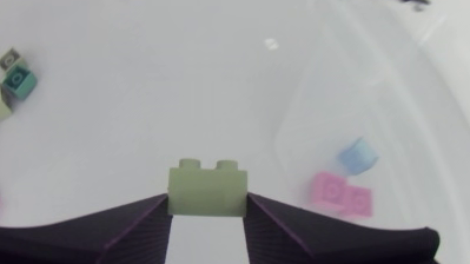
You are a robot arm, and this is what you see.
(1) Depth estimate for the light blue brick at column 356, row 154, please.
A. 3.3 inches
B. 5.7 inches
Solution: B
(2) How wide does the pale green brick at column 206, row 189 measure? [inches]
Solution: 0.7 inches
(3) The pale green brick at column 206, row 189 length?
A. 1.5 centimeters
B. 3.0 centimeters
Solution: B
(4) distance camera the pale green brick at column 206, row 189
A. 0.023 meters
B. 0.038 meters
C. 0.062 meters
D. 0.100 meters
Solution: D
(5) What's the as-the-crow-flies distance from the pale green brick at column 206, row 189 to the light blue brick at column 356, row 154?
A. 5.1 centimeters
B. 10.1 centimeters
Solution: B
